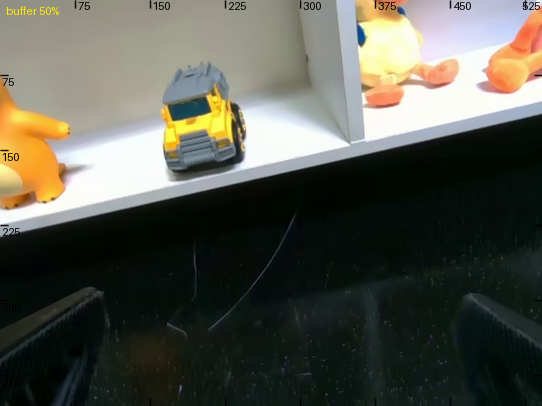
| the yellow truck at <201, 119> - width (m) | 0.07 |
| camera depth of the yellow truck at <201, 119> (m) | 0.29 |
